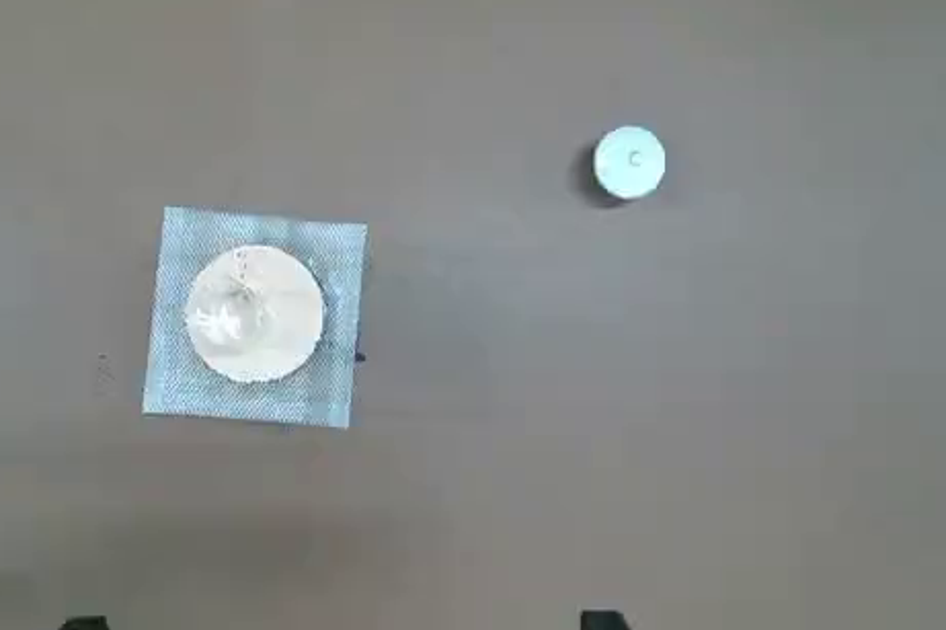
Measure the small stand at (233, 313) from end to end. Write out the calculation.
True span ≈ 8.3 cm
Opposite edges: (185, 313), (323, 313)
Span in pixels = 323 - 185 = 138 px
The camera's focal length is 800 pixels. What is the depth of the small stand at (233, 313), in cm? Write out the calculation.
Depth = focal length × true span / span in pixels = 800 × 8.3 / 138 = 48.1 cm
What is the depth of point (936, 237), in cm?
61.6
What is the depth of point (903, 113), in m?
0.616
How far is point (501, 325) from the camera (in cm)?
61.7
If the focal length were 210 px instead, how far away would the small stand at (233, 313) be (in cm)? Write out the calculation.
Depth = focal length × true span / span in pixels = 210 × 8.3 / 138 = 12.6 cm
